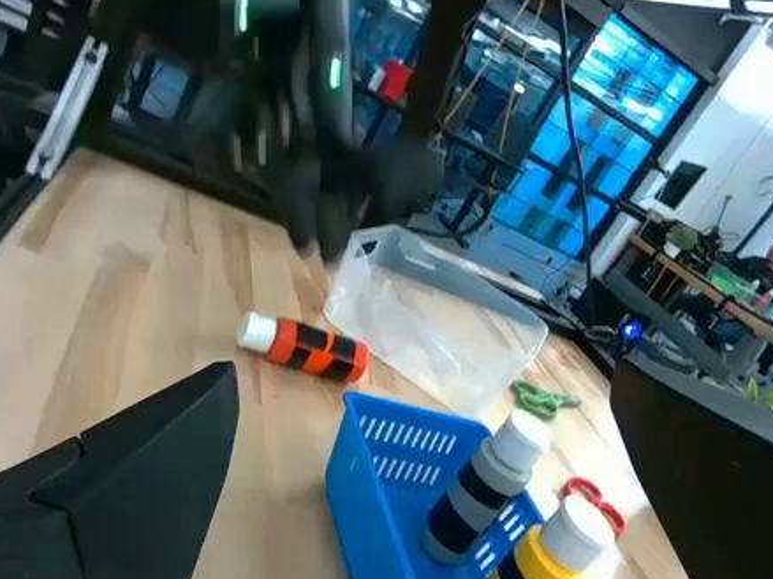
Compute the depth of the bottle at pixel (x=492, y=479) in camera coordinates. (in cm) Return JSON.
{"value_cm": 31.2}
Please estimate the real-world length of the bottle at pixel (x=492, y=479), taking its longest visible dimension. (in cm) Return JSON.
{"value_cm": 10.3}
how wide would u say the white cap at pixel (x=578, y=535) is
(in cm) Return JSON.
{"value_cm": 3.2}
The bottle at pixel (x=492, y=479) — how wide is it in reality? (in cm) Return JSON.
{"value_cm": 3.0}
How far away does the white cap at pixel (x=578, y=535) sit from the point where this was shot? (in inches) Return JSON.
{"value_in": 10.1}
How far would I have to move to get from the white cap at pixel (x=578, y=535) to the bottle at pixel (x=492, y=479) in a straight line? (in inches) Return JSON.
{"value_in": 2.5}
